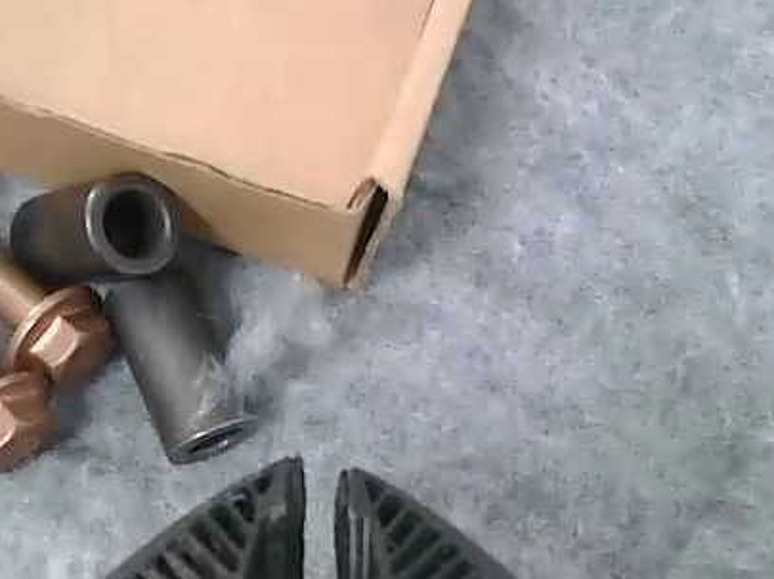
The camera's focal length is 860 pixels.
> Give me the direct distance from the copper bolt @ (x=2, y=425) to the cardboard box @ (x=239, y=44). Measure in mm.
About 100 mm, straight-line.
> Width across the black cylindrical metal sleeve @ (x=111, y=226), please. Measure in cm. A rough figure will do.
2 cm wide.
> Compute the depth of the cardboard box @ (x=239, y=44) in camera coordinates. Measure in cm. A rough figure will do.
Depth: 20 cm.
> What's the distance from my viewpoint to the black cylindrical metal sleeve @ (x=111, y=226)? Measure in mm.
It's roughly 152 mm from the lens.
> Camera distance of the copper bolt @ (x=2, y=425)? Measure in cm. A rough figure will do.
I'd say 15 cm.
